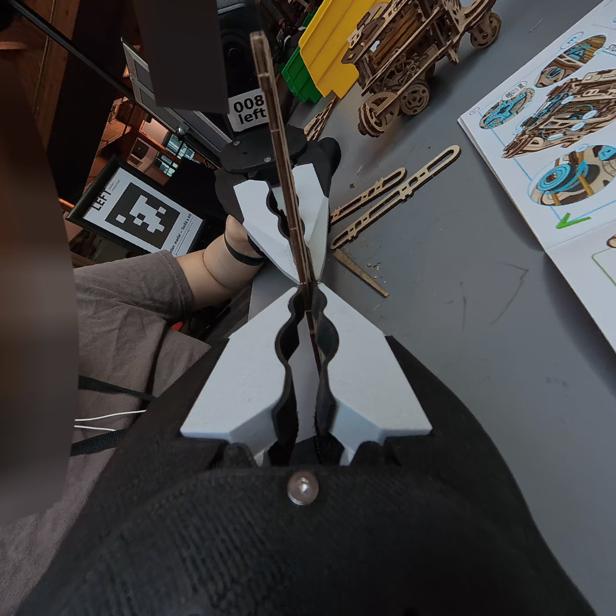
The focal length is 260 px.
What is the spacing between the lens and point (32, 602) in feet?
0.133

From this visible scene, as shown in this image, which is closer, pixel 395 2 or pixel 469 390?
pixel 469 390

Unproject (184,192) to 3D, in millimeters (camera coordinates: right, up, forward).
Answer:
(-590, 552, 1233)

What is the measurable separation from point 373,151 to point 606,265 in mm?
264

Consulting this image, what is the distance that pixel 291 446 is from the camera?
0.581ft

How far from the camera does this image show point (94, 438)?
0.844 feet

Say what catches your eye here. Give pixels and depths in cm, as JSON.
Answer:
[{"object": "thin stick", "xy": [360, 271], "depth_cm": 21.4}, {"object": "assembled wooden vehicle", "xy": [410, 60], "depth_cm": 23.2}, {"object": "panel", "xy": [282, 166], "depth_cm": 10.7}]

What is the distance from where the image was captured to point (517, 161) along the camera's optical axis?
0.145m

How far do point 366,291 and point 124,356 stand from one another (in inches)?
12.40

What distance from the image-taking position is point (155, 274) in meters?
0.411

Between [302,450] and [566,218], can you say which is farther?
[302,450]

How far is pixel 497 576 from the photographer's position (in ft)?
0.131

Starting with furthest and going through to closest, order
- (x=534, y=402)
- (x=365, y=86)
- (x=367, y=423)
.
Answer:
1. (x=365, y=86)
2. (x=534, y=402)
3. (x=367, y=423)

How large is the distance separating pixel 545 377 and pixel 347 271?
15.6cm

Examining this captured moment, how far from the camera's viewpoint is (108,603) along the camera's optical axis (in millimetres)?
38

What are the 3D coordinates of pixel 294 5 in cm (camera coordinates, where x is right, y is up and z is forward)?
(-17.4, 377.1, 322.7)

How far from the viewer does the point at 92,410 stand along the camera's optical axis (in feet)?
0.908

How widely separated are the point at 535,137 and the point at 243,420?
0.668 ft
